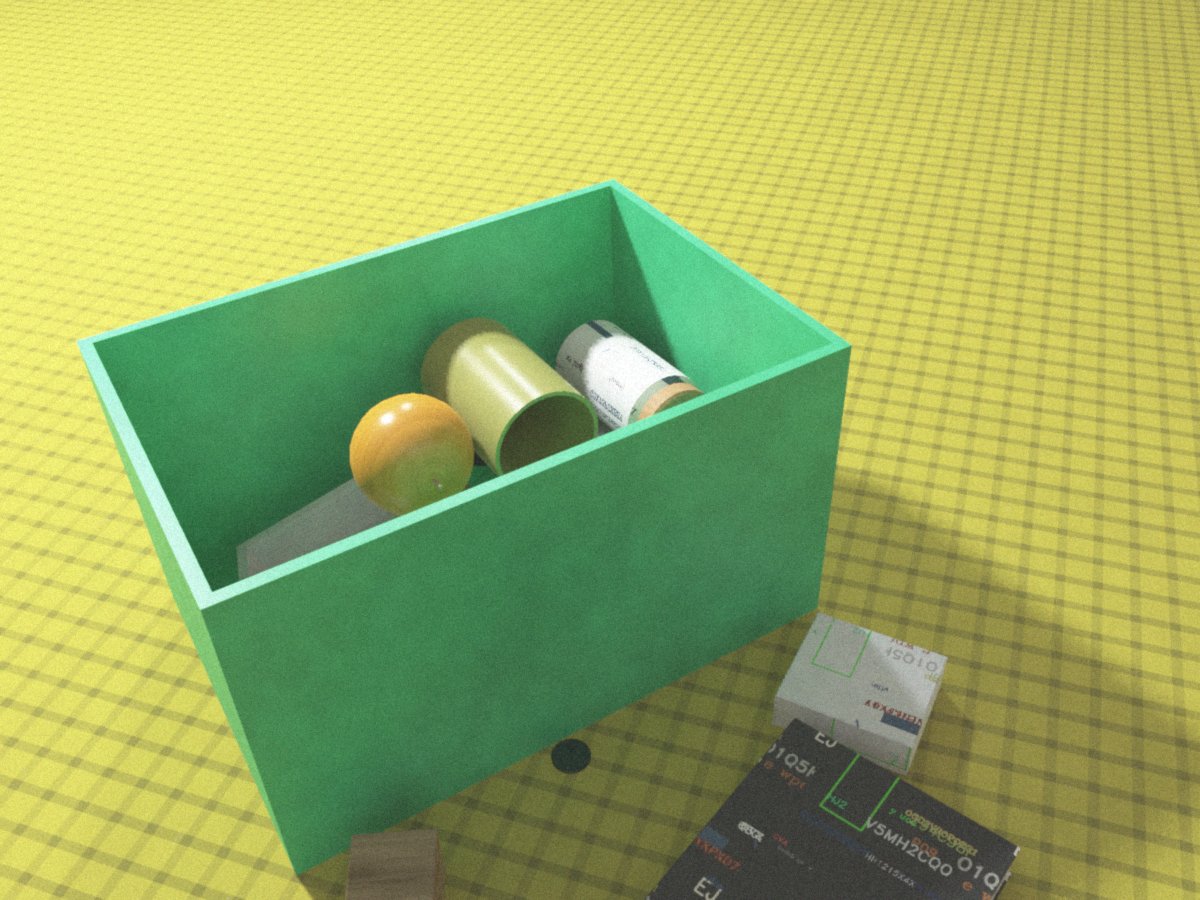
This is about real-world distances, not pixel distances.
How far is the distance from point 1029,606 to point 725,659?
218 mm

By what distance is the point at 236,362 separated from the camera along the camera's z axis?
74.6 centimetres

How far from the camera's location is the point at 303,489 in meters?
0.830

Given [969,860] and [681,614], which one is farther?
[681,614]

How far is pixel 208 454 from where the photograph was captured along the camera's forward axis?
77.2cm

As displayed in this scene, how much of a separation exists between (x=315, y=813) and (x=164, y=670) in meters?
0.203

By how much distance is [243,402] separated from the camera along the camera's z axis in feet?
2.509

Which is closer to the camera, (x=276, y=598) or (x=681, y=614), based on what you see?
(x=276, y=598)

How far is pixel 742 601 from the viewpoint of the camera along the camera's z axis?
746 mm

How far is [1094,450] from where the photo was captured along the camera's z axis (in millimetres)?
925

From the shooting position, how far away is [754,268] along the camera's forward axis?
1.162 metres

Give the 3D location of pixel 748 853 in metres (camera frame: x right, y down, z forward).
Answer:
(0.081, 0.220, 0.627)

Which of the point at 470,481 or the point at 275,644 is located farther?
the point at 470,481

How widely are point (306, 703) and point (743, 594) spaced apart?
0.956ft

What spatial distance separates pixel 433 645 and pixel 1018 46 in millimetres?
1382

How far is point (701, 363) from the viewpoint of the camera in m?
0.806

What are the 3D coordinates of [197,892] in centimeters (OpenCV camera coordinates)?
(-22.7, 24.9, 64.8)
